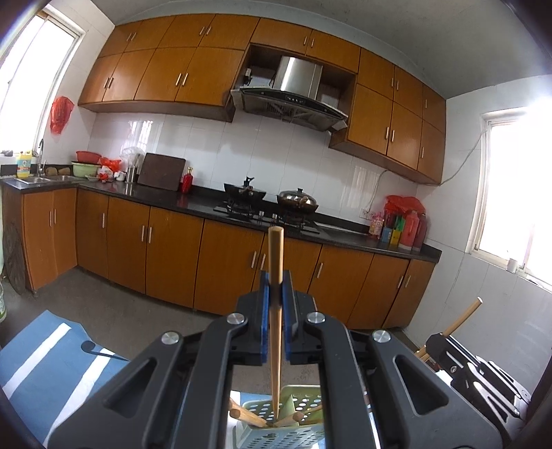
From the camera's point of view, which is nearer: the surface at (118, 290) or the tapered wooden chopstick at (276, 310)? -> tapered wooden chopstick at (276, 310)
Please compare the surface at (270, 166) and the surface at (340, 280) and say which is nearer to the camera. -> surface at (340, 280)
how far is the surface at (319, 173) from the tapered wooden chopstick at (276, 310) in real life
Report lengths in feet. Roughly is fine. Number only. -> 6
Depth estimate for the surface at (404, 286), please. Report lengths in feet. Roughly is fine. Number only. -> 5
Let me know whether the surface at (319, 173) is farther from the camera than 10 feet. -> No.
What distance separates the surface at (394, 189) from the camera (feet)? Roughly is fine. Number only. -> 6
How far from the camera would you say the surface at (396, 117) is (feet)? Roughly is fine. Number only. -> 5
